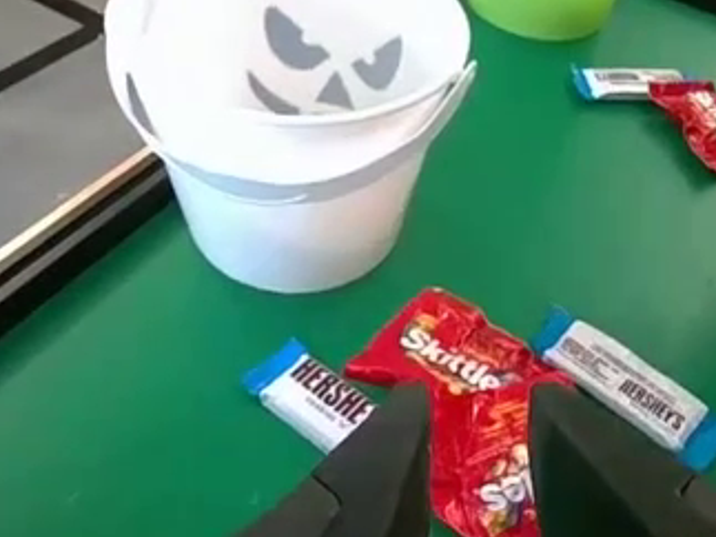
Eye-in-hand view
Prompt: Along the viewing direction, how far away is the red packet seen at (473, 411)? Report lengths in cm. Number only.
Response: 29.7

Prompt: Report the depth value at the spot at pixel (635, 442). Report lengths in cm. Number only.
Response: 8.0

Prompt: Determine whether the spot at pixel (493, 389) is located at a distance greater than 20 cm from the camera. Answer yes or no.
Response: Yes.

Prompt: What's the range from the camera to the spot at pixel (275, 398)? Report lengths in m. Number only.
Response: 0.308

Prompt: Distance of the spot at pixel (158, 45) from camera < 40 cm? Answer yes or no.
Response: Yes.

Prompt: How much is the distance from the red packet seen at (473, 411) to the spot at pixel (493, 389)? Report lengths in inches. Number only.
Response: 0.6

